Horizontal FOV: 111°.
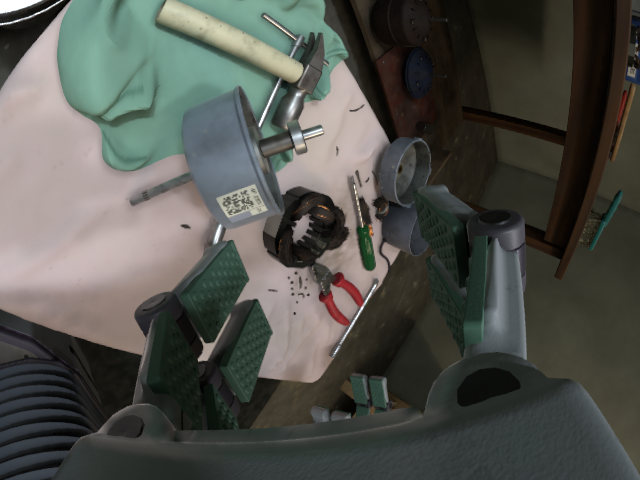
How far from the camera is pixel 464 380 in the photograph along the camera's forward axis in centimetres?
3.6

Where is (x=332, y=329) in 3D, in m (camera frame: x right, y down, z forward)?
(0.022, 0.154, 0.554)

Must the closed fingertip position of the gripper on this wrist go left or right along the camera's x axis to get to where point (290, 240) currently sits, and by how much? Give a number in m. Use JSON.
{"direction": "left", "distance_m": 0.037}

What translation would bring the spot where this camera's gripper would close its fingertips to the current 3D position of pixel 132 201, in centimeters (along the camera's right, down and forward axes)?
(-16.0, -4.9, 11.2)

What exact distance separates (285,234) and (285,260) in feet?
0.099

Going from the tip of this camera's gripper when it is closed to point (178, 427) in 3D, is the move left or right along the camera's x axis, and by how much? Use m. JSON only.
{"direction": "left", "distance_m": 0.034}

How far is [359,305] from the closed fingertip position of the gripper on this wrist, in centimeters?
45.2

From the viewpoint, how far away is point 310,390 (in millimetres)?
1546

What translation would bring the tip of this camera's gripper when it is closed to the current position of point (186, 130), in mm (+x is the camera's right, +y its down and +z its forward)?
(-93, -88, 67)

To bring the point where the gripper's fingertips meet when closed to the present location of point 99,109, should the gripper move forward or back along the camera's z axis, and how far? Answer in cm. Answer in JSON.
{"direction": "forward", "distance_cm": 4.8}

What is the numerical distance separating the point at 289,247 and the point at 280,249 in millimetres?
10

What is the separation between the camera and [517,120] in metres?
1.217

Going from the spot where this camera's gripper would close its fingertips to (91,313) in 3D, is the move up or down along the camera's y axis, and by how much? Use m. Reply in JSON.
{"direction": "down", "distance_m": 0.050}

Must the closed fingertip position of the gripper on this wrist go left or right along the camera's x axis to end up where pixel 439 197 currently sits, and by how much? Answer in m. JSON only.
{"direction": "right", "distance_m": 0.034}

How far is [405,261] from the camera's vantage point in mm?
1750

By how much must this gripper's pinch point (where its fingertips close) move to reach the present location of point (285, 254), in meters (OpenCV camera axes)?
(-0.043, -0.002, 0.221)

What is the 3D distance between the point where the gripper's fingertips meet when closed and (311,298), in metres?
0.355

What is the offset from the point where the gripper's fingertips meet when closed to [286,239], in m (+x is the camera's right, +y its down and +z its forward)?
(-0.041, -0.018, 0.217)

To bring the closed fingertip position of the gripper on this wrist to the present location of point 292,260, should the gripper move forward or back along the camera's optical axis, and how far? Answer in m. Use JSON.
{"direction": "forward", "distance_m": 0.233}
